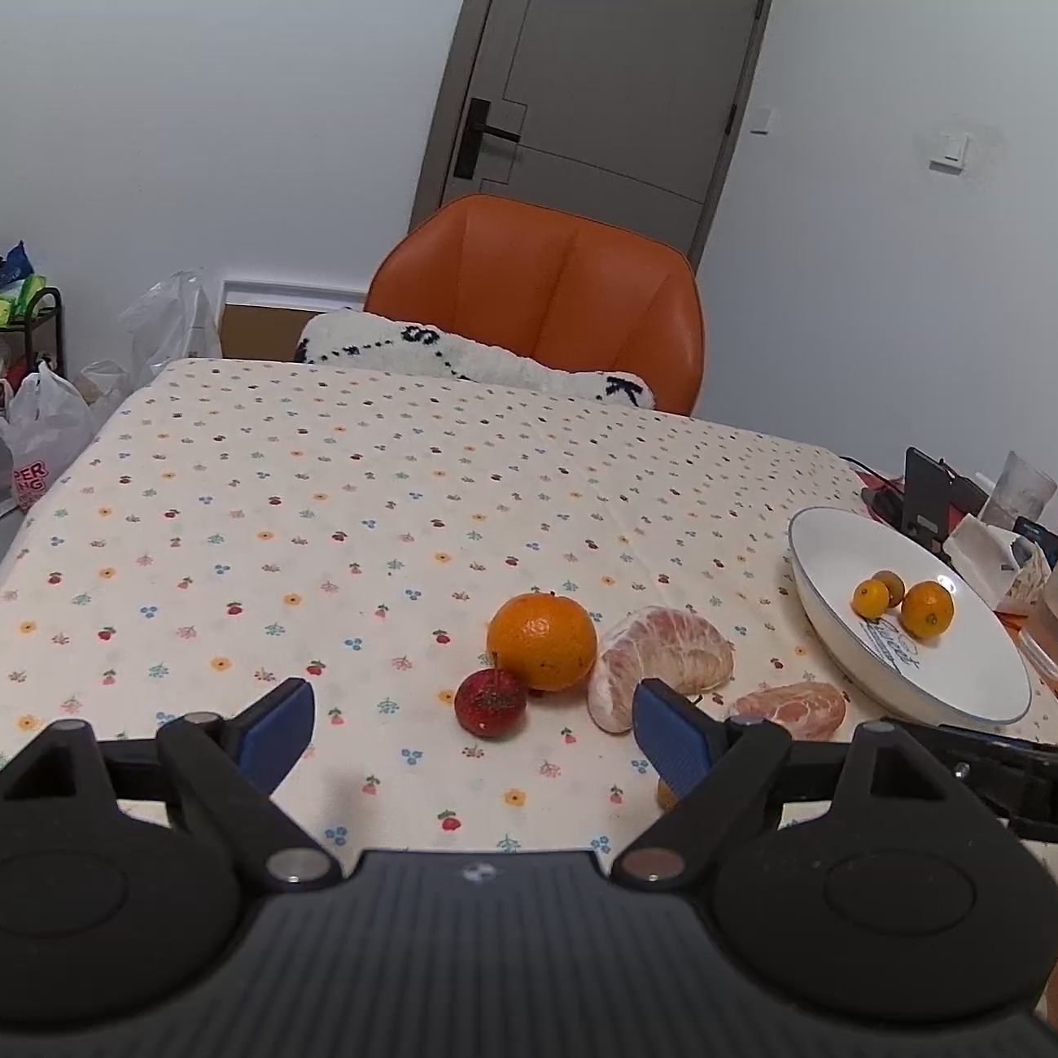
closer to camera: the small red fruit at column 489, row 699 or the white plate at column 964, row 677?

the small red fruit

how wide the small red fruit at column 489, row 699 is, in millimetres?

approximately 25 millimetres

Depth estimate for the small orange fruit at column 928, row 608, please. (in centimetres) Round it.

approximately 31 centimetres

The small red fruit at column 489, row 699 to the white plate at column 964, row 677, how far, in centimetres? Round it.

approximately 34 centimetres

